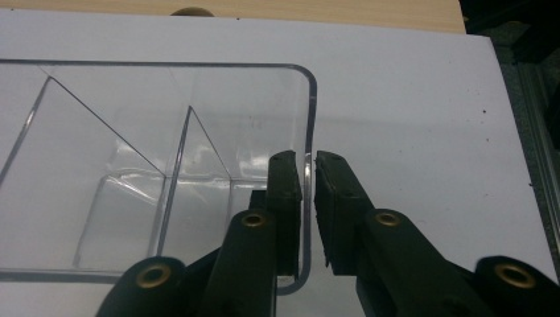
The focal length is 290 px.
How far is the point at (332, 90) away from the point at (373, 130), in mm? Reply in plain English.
The point at (332, 90) and the point at (373, 130) are 41 millimeters apart.
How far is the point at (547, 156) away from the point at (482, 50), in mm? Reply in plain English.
The point at (547, 156) and the point at (482, 50) are 936 millimeters apart.
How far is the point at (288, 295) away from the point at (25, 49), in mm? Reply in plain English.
The point at (288, 295) and the point at (25, 49) are 276 millimeters apart.
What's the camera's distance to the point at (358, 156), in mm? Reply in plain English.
The point at (358, 156) appears at a camera distance of 182 millimeters.
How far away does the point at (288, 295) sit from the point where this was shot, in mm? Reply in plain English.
In this image, the depth of the point at (288, 295) is roughly 150 millimeters.
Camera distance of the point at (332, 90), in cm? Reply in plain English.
The distance from the camera to the point at (332, 90) is 20.4 centimeters.
